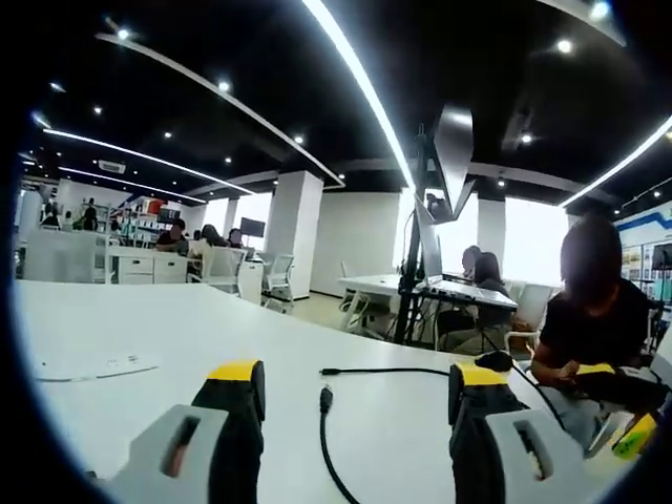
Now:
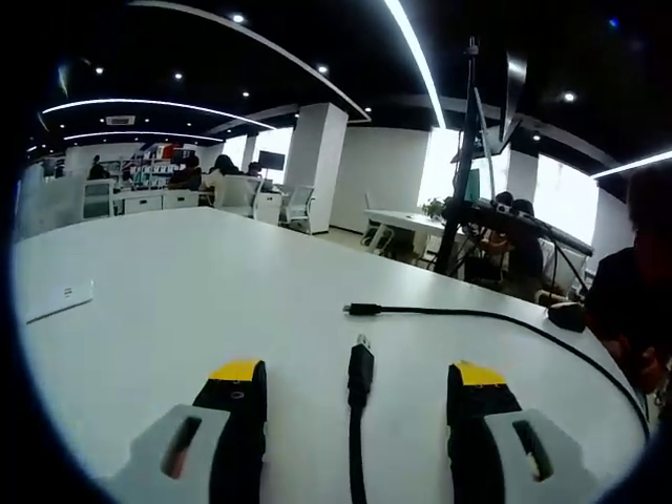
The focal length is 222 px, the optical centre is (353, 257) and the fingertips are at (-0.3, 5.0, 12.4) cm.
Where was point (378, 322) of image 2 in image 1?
[340, 379]
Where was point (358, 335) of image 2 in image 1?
[328, 386]
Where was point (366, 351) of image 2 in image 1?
[328, 390]
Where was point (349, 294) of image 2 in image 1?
[324, 363]
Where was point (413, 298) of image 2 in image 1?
[367, 362]
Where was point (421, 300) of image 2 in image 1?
[372, 363]
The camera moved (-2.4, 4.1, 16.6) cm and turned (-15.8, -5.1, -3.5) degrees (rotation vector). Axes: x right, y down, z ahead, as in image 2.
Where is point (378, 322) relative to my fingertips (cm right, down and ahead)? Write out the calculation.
Same point in image 1: (340, 379)
Lens distortion: too large to triangulate
Estimated depth ≈ 20.0 cm
Right of the camera ≈ 2.3 cm
Down from the camera ≈ 6.1 cm
Offset = (right, down, depth) - fingertips = (2.3, 6.1, 20.0) - (-0.3, 5.0, 12.4) = (2.6, 1.1, 7.6) cm
Would the fingertips close on that exact spot? no
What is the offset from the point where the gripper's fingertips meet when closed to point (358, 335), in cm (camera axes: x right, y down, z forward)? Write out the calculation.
Same point in image 1: (328, 386)
Lens distortion: too large to triangulate
Estimated depth ≈ 17.6 cm
Right of the camera ≈ 0.4 cm
Down from the camera ≈ 6.4 cm
Offset = (right, down, depth) - fingertips = (0.4, 6.4, 17.6) - (-0.3, 5.0, 12.4) = (0.7, 1.4, 5.2) cm
Would the fingertips close on that exact spot? no
